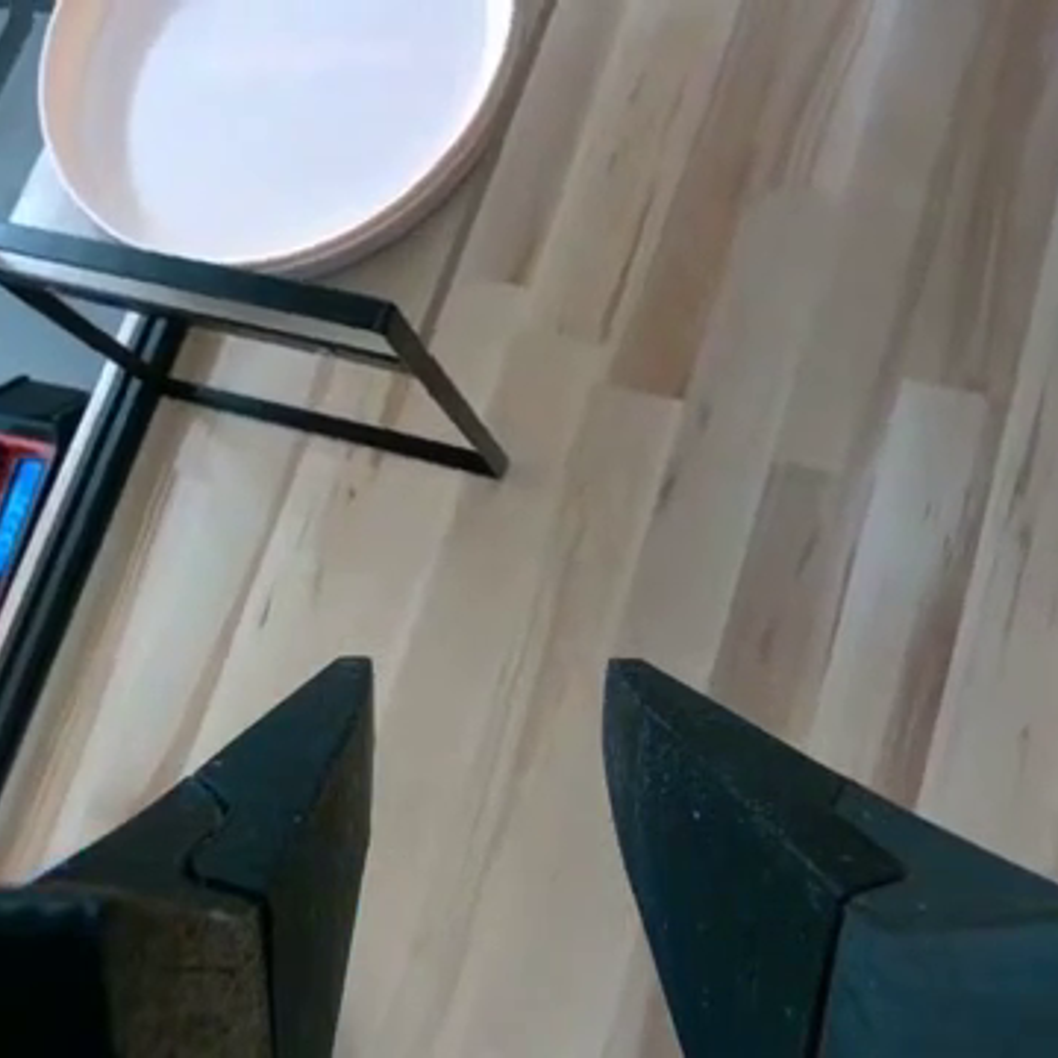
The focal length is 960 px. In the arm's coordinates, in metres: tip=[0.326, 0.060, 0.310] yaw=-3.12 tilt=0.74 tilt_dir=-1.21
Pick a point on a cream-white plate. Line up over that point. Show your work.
Cream-white plate: pixel (268, 127)
Where the gripper would land: (670, 829)
Error right in the picture ≈ -0.120 m
Error up in the picture ≈ 0.259 m
Picture right, in the arm's axes = (cos(yaw), sin(yaw)) = (cos(-3.12), sin(-3.12)) = (-1.000, -0.022)
Picture up, in the arm's axes = (-sin(yaw), cos(yaw)) = (0.022, -1.000)
Move = error right × picture right + error up × picture up = -0.120 × (-1.000, -0.022) + 0.259 × (0.022, -1.000) = (0.126, -0.256) m
Goal = tip + move = (0.326, 0.060) + (0.126, -0.256) = (0.452, -0.196) m
Distance to move = √(0.126² + (-0.256)²) = 0.285 m
Lined up before moving (within 0.02 m)? 0.285 ≥ 0.02, so no
